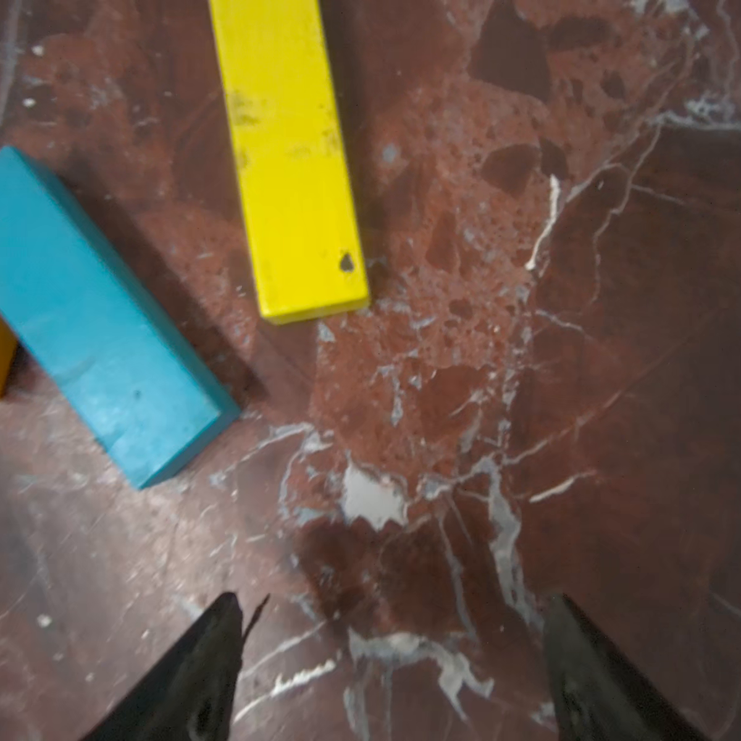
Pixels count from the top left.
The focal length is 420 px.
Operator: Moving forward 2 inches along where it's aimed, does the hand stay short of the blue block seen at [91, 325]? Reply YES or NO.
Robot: NO.
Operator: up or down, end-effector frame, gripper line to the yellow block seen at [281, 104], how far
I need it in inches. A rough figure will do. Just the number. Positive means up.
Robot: 4
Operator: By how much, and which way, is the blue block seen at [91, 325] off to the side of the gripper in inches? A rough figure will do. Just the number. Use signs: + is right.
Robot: -3
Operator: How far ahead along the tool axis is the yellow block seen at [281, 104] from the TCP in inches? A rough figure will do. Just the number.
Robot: 3
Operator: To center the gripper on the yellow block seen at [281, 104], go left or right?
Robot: left
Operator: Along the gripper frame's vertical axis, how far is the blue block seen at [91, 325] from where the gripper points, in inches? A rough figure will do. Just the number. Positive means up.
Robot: 2
